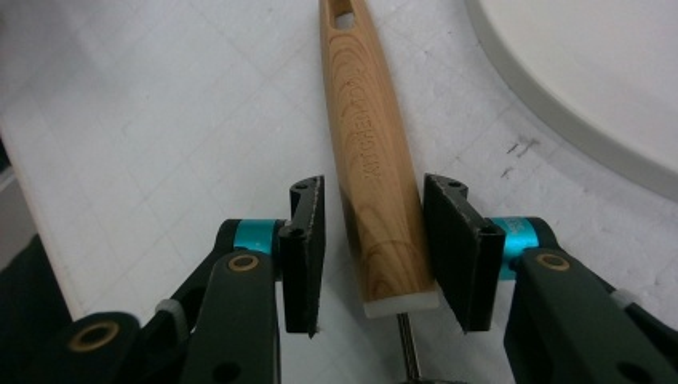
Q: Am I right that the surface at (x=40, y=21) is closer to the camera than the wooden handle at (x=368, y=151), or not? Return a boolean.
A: false
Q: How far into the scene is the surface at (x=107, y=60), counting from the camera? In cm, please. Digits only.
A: 18.1
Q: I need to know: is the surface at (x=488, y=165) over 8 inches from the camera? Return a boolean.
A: false
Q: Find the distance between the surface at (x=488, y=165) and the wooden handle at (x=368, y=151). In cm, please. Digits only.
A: 3.8
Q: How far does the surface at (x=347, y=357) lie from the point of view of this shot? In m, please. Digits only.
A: 0.105
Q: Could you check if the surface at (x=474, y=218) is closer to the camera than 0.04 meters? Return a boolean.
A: false
